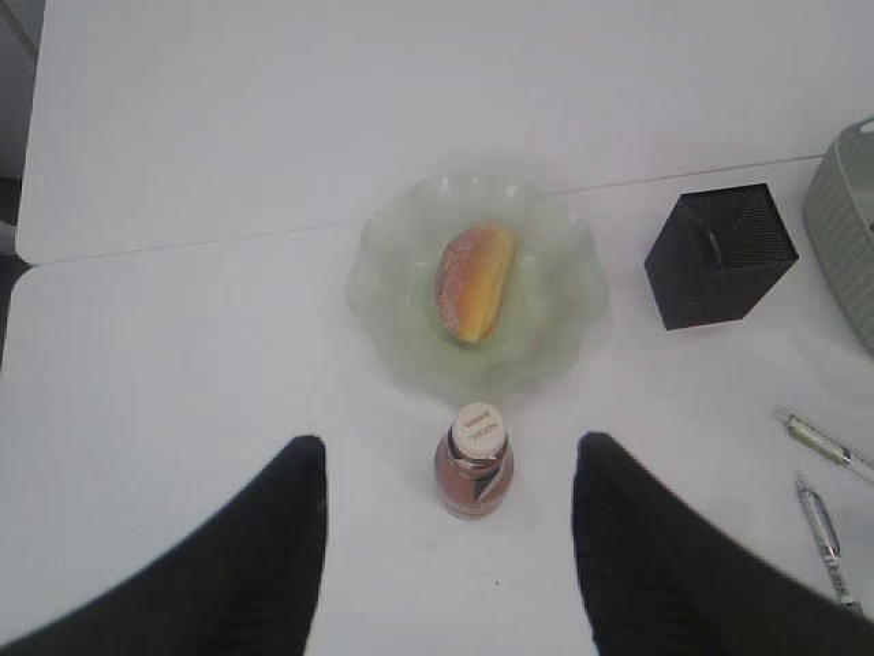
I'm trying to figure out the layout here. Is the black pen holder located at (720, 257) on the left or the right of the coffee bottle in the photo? right
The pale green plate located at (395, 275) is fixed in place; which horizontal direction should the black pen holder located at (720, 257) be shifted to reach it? left
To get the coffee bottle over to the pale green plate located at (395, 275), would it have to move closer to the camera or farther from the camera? farther
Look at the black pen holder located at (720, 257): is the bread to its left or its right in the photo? left
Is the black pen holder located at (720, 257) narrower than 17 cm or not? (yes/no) yes
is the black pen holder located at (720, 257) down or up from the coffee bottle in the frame up
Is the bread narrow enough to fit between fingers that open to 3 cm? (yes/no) no
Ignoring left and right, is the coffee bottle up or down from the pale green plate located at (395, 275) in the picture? down
